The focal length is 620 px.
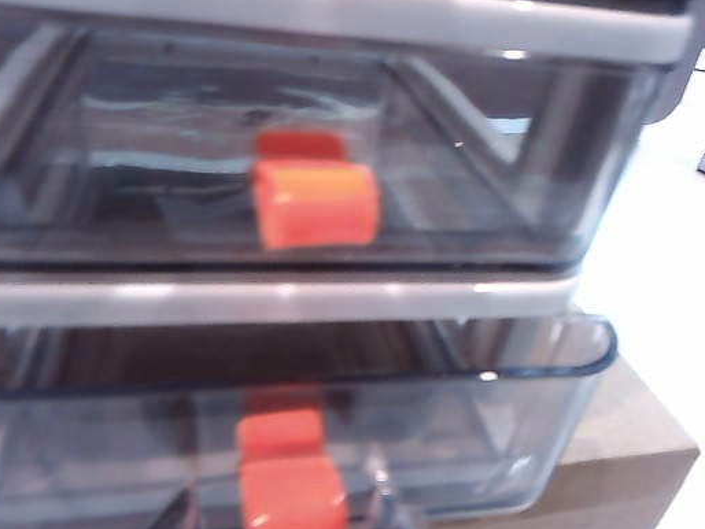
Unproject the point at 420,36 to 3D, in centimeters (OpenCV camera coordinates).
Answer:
(1.1, -3.7, 10.1)

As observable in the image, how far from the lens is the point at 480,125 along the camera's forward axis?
4.56 inches

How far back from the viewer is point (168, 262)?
11.9cm

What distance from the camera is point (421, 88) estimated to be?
11.0cm

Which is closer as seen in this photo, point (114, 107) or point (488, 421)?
point (114, 107)

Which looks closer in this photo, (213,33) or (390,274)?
(213,33)

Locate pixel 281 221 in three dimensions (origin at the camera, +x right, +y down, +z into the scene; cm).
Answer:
(-1.2, -0.7, 10.6)

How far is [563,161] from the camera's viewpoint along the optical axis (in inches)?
4.79

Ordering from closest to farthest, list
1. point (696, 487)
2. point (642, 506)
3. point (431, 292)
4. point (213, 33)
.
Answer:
point (213, 33) < point (431, 292) < point (642, 506) < point (696, 487)

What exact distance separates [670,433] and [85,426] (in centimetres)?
15.0

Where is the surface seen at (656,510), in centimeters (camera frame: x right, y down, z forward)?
(8.6, 7.0, 17.9)

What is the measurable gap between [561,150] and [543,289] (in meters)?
0.029

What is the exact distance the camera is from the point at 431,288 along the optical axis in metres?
0.126

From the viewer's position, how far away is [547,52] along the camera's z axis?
0.105m

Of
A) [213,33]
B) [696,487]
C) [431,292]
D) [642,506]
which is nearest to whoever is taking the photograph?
[213,33]

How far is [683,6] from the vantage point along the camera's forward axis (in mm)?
109

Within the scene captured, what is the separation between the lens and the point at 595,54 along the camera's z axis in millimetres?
106

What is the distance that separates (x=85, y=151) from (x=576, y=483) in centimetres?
14.4

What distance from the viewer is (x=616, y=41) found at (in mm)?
106

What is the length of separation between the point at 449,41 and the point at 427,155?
0.074 feet

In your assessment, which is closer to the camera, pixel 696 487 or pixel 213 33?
pixel 213 33

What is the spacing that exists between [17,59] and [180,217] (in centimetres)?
3.6

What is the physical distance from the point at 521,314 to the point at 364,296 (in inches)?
1.37
